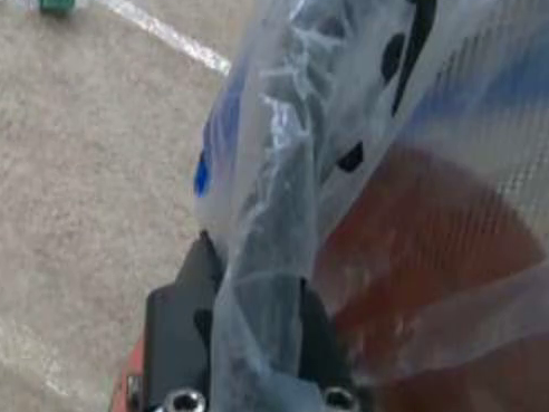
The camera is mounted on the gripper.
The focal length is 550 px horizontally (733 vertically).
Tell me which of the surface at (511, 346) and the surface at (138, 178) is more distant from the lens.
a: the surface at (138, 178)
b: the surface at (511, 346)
a
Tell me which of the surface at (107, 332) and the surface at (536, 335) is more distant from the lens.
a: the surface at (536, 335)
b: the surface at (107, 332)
b
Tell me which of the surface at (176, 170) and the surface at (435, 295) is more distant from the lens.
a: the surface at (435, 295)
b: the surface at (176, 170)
b
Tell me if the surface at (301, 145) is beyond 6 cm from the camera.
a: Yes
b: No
a
